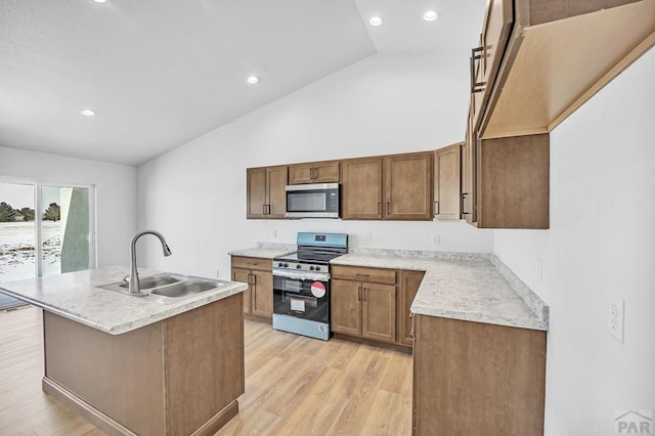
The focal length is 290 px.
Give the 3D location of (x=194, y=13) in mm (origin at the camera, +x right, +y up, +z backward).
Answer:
(-1151, 1773, -2498)

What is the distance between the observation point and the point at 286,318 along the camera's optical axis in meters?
3.46

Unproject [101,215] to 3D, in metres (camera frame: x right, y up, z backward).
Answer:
(-4.21, 0.05, -5.36)

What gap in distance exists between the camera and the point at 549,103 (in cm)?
110

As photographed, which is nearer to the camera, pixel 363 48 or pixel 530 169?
pixel 530 169

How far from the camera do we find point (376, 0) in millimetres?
2498

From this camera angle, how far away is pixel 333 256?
11.6 ft

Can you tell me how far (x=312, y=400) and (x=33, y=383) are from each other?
2399 millimetres

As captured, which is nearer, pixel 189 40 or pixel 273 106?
pixel 189 40

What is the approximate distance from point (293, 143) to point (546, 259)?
10.9 ft

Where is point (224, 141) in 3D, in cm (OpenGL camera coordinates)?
(-167, 124, -468)

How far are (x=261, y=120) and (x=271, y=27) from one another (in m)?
1.65

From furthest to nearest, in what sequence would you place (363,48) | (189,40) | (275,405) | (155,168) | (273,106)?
(155,168), (273,106), (363,48), (189,40), (275,405)

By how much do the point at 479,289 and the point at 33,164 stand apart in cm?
635

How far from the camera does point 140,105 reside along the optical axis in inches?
146

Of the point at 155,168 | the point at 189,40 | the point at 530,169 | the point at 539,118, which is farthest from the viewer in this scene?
the point at 155,168

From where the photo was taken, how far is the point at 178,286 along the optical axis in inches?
82.8

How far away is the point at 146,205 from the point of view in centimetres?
572

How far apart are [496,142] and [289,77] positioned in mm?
2936

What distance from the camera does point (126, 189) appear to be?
5.73m

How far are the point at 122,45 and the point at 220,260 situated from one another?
10.2 ft

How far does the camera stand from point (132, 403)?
68.2 inches

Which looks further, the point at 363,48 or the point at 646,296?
the point at 363,48
